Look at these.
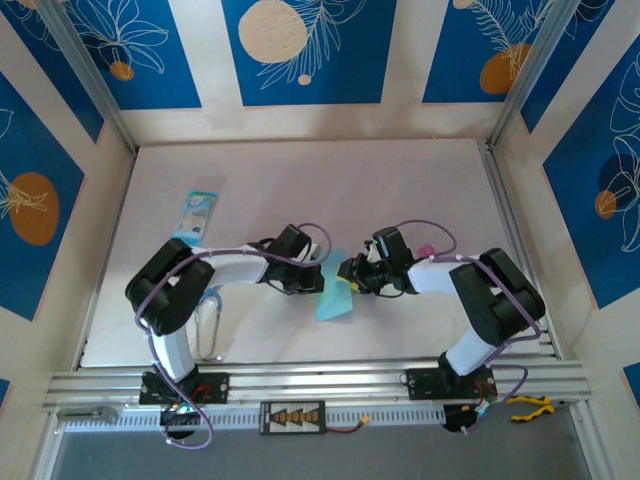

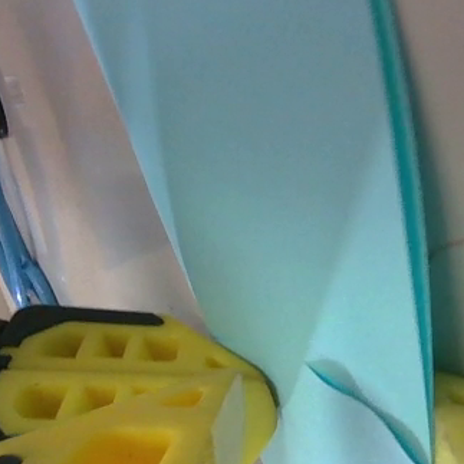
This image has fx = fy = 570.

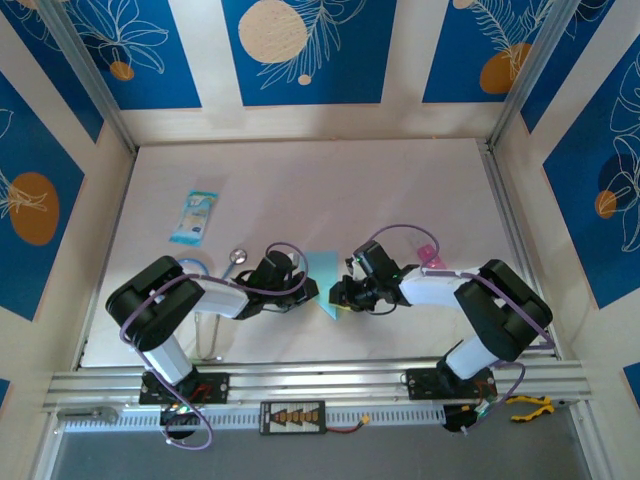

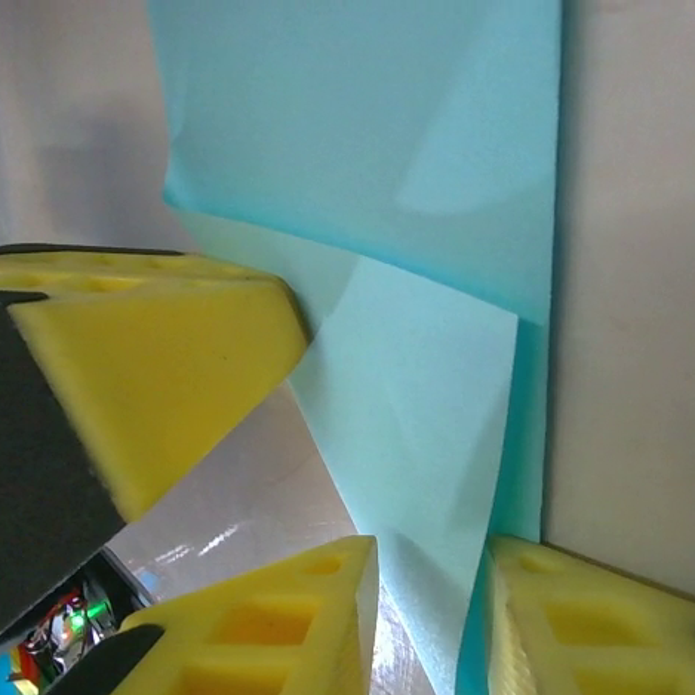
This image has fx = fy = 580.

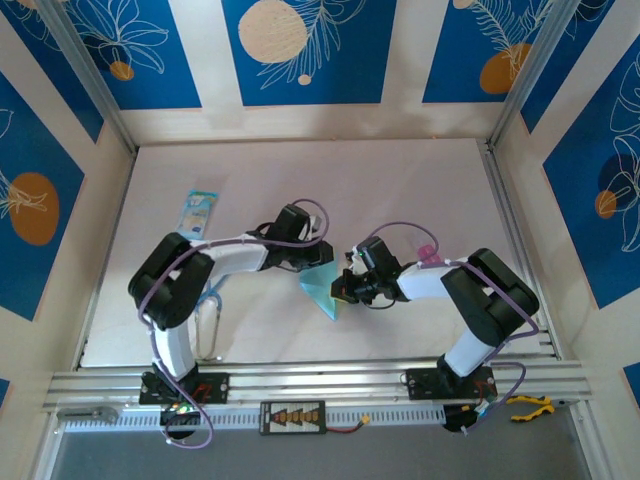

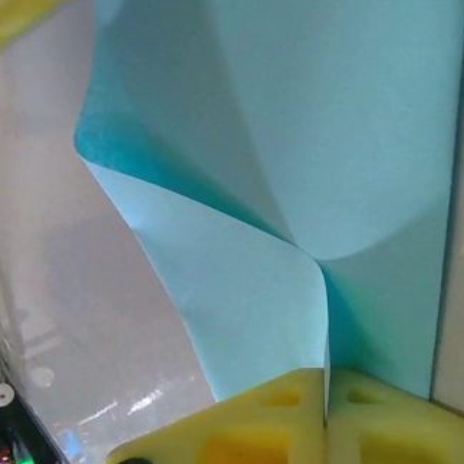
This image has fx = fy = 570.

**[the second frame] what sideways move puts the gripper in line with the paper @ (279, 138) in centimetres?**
Approximately 0.8cm left.

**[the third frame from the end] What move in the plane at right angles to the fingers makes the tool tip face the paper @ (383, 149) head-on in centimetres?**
Move 0.7cm left and 6.1cm up to align with the paper @ (383, 149).

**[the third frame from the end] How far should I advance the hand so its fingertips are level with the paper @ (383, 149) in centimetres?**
About 2.0cm.

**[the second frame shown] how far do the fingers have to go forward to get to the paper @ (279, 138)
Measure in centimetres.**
Looks like 2.6cm.

